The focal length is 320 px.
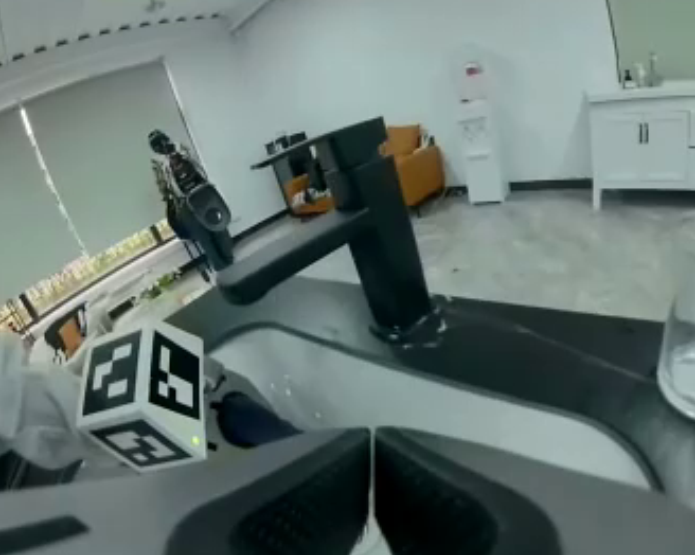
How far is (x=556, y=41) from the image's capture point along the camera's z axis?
177.8 centimetres

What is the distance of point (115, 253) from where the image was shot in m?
3.34

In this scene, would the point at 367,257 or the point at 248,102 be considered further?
the point at 248,102

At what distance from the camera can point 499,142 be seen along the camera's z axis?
232.8 centimetres

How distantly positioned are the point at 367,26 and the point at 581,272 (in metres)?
2.91

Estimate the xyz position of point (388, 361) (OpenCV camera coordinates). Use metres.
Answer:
(0.034, 0.070, 0.261)

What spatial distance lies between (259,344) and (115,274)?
383.3cm

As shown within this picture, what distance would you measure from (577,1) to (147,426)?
3054 millimetres

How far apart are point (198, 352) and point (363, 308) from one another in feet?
0.57

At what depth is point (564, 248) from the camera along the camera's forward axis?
1.61 m

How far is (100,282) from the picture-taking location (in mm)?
3176

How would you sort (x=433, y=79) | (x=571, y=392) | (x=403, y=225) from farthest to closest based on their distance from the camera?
(x=433, y=79)
(x=403, y=225)
(x=571, y=392)

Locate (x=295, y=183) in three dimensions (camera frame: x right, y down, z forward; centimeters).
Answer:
(-61.1, -109.3, 362.2)

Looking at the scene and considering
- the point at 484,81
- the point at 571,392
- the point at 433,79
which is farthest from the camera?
the point at 433,79

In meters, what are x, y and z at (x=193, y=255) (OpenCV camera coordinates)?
(-1.837, -0.260, 3.655)

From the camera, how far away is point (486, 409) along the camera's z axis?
207 millimetres

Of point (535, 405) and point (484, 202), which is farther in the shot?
point (484, 202)

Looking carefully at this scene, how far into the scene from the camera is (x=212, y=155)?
3800 mm

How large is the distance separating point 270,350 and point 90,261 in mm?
3951

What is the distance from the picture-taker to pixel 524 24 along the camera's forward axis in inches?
72.74

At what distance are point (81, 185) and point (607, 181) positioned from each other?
4848 millimetres

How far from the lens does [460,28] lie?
2163 millimetres

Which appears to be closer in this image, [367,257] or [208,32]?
[367,257]
